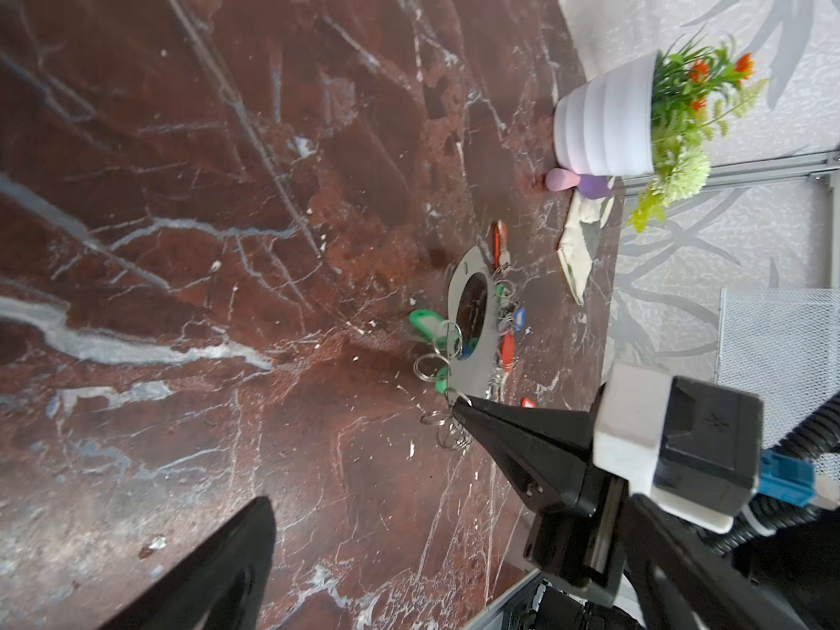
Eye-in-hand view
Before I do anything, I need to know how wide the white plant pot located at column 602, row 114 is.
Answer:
~0.115 m
